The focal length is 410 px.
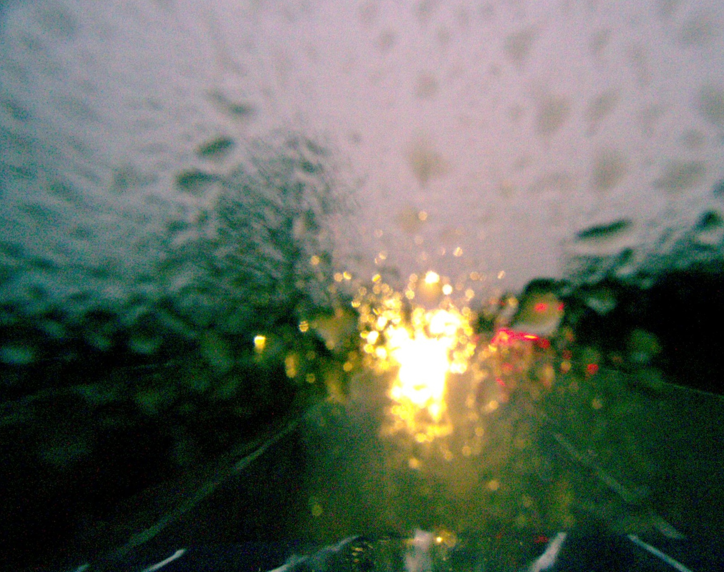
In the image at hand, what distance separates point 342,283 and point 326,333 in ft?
20.3

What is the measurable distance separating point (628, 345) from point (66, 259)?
20089 millimetres

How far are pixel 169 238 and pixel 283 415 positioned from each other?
492 inches

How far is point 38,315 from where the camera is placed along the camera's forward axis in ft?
32.8

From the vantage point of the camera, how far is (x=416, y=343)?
24.1 m

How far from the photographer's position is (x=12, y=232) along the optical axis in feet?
24.4

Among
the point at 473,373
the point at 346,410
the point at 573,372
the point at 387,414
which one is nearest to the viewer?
the point at 387,414

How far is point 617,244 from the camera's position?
30.5 m

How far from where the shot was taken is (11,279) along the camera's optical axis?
7550 mm

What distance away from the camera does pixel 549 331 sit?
103ft

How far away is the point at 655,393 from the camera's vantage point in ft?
26.4

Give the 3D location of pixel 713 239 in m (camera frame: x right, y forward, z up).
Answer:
(14.13, 14.62, 1.93)

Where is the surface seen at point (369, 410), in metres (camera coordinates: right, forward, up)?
(0.19, 8.08, -2.52)

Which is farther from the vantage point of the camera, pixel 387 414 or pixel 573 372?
pixel 573 372

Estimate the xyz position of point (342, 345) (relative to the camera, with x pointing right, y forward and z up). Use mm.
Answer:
(-1261, 31512, -4630)

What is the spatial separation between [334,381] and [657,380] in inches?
360

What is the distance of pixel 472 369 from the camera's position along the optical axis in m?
14.6

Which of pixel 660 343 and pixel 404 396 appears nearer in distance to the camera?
pixel 404 396

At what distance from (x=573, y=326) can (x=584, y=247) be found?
5457 millimetres

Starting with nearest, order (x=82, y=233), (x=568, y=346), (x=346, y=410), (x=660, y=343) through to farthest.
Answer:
(x=346, y=410)
(x=82, y=233)
(x=660, y=343)
(x=568, y=346)

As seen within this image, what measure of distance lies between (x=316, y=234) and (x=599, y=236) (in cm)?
1918

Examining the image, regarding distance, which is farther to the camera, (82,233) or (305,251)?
(305,251)

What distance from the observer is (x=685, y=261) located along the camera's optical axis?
15077mm
